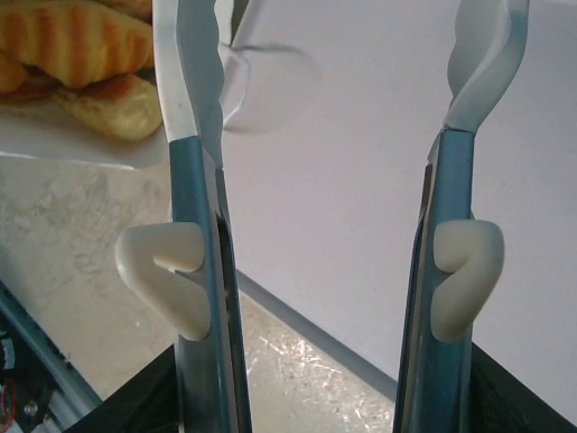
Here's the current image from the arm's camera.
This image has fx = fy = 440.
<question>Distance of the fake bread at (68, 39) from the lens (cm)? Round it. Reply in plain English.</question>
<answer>I'd estimate 38 cm.</answer>
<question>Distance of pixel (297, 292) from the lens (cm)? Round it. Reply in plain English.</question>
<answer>I'd estimate 33 cm.</answer>
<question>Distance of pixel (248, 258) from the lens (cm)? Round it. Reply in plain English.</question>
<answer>I'd estimate 36 cm.</answer>
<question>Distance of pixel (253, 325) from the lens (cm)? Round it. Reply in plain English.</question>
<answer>I'd estimate 35 cm.</answer>
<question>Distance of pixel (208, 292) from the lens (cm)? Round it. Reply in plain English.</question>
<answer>I'd estimate 8 cm.</answer>
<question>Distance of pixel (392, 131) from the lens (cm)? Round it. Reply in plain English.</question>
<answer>I'd estimate 30 cm.</answer>
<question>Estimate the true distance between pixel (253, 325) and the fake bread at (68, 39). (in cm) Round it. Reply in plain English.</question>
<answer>Best guess: 29 cm.</answer>
